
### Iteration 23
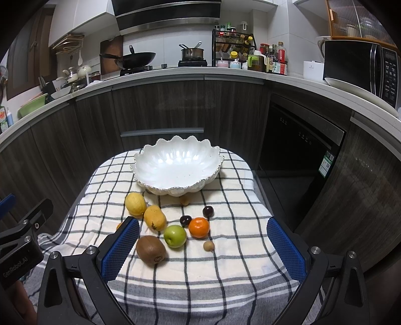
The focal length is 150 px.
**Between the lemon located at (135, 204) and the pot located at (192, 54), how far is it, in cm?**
104.9

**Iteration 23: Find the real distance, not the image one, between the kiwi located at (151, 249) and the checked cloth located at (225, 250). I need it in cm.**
15.4


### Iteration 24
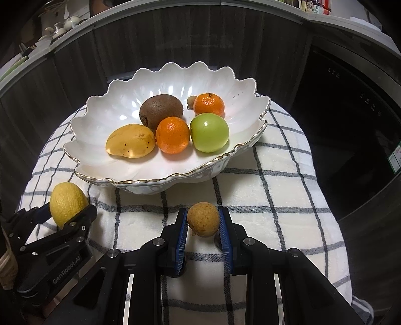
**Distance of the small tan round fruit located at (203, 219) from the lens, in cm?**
10.2


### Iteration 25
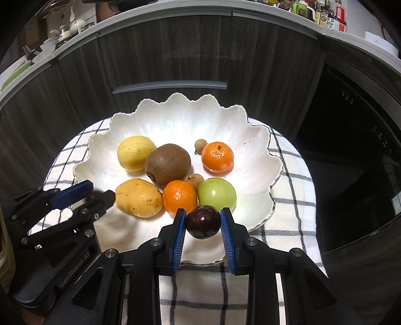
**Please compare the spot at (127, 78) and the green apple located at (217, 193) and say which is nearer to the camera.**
green apple located at (217, 193)

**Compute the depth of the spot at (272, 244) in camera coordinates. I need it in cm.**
17.7

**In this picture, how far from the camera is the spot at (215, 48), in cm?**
46.1

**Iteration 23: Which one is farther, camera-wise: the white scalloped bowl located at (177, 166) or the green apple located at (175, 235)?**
white scalloped bowl

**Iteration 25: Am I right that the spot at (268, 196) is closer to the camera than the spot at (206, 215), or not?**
no

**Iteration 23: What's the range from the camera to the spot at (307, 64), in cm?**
61.3

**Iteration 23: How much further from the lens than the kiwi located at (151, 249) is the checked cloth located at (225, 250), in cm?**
4.7

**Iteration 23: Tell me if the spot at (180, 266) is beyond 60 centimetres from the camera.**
no

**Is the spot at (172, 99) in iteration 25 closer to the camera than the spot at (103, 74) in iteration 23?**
yes

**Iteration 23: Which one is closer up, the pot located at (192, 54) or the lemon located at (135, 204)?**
lemon

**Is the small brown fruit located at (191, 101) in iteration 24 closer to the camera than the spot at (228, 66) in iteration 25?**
yes

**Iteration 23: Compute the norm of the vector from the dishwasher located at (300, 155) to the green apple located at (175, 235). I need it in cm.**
58.3

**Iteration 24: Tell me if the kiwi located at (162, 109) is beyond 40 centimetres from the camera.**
no

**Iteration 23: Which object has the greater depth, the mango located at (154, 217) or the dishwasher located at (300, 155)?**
dishwasher

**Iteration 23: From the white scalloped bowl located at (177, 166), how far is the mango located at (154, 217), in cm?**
24.3

